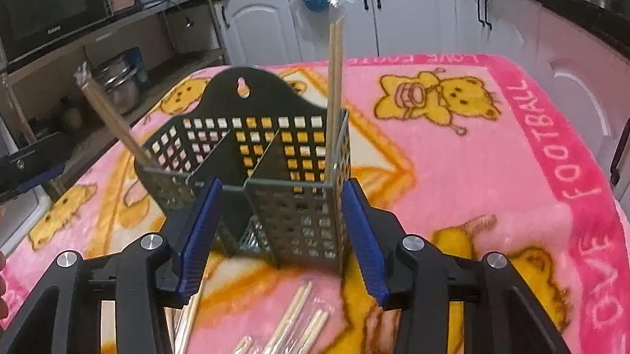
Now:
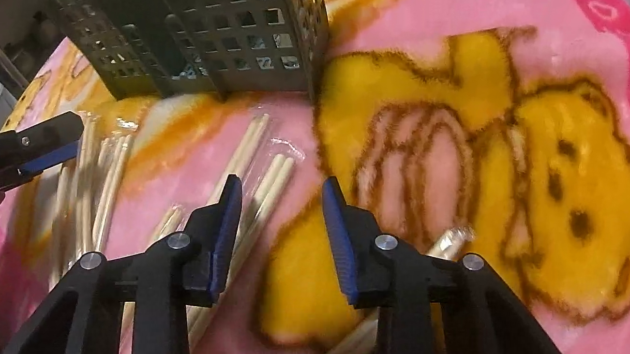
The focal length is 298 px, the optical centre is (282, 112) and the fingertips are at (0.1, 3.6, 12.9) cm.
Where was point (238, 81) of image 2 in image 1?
[291, 258]
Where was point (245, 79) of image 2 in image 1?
[296, 258]
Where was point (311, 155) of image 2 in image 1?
[338, 309]
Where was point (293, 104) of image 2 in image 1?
[327, 276]
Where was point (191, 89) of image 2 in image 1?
[253, 256]
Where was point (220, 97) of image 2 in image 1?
[275, 265]
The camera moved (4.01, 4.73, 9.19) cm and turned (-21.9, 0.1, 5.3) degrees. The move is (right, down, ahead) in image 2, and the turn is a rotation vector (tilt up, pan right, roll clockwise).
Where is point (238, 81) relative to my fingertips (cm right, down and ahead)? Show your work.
In image 1: (291, 258)
Lens distortion: large, but it mostly cancels out here
Without the rotation = (291, 258) rotated by (21.9, -0.1, -5.3) degrees = (297, 133)
Parallax in x = 297 - 238 = 59 px
Pixels from centre = 297 - 282 = 15 px
Depth = (focal length * move right - pixels from centre * move ahead) / parallax = (298 * 4.01 - 15 * 9.19) / 59 = (1194.98 - 137.85) / 59 = 1057.13 / 59 = 17.9 cm
Right of the camera = (x - centre x) * depth / focal length = (238 - 282) * 17.9 / 298 = -2.6 cm
Down from the camera = (y - centre y) * depth / focal length = (81 - 112) * 17.9 / 298 = -1.9 cm
From the fingertips = (right, down, depth) - fingertips = (-2.6, -1.9, 17.9) - (0.1, 3.6, 12.9) = (-2.7, -5.5, 5.0) cm
Between the fingers? no
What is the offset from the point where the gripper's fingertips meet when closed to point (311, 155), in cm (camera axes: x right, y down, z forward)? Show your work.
In image 1: (338, 309)
Lens distortion: too large to triangulate
Depth by eye ≈ 14.3 cm
Right of the camera = (x - centre x) * depth / focal length = (311 - 282) * 14.3 / 298 = 1.4 cm
Down from the camera = (y - centre y) * depth / focal length = (155 - 112) * 14.3 / 298 = 2.1 cm
From the fingertips = (right, down, depth) - fingertips = (1.4, 2.1, 14.3) - (0.1, 3.6, 12.9) = (1.3, -1.5, 1.4) cm
Between the fingers? no
